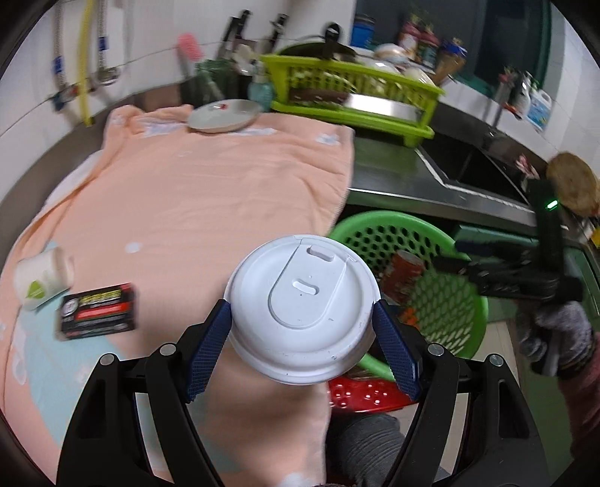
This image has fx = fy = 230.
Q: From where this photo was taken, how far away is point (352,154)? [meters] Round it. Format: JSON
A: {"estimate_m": 0.40}
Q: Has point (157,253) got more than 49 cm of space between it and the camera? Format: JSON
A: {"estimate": false}
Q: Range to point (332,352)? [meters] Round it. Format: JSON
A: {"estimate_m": 0.10}
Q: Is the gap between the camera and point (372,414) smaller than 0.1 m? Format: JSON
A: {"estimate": false}
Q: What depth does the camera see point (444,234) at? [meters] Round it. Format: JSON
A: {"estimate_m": 0.35}
